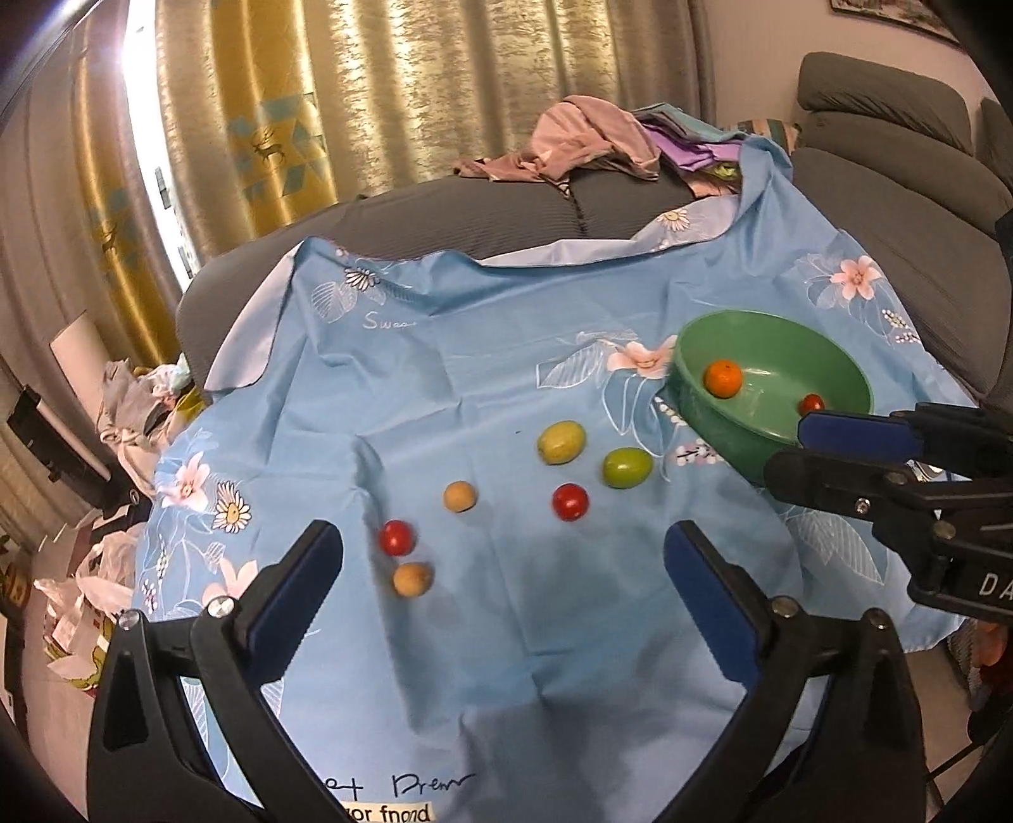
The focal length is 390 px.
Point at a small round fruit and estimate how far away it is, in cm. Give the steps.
Location: (564, 438)
Edge pixels: (540, 455), (583, 429)
Span in the image = sqrt((583 - 540)^2 + (455 - 429)^2) = 50 px
Actual span ≈ 4.4 cm
Distance = focal length * actual span / span in the image = 390 * 4.4 / 50 = 34.3 cm
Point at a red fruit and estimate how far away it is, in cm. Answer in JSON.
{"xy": [396, 538], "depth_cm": 28.3}
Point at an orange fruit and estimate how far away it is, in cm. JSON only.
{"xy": [722, 378], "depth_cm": 35.5}
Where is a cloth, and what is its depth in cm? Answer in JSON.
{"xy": [582, 132], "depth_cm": 57.6}
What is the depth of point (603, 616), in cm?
23.0
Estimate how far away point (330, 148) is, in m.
0.766
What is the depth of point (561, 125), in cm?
58.8
